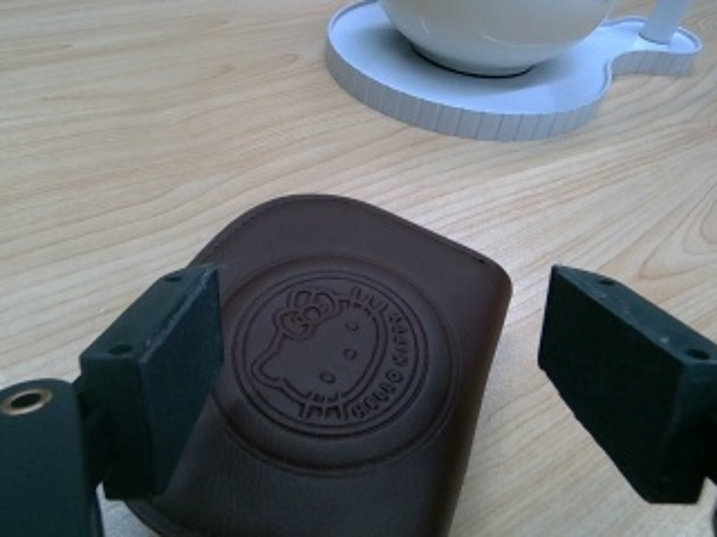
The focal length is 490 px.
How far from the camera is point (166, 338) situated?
0.073 meters

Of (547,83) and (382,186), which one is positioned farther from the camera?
(547,83)

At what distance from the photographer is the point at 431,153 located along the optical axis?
0.780 feet

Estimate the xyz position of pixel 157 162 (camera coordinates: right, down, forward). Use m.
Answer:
(-0.088, -0.047, 0.210)

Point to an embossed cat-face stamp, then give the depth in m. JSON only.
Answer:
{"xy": [343, 370], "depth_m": 0.118}

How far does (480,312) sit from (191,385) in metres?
0.082

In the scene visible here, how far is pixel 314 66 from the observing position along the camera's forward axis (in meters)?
0.288

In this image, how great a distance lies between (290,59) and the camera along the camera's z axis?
0.291 meters

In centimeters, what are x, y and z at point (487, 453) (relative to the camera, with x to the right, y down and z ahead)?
(3.6, 5.2, 13.8)

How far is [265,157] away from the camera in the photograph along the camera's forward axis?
0.221 metres

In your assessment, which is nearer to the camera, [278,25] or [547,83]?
[547,83]

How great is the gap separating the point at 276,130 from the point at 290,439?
16.9 cm

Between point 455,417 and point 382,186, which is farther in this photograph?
point 382,186

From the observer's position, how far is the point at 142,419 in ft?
0.220

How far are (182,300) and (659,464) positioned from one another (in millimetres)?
78

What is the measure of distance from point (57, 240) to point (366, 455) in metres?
0.140

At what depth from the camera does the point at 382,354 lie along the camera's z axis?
0.122 meters

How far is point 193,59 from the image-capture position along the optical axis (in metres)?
0.278

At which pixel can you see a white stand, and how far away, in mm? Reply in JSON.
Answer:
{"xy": [487, 101], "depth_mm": 250}
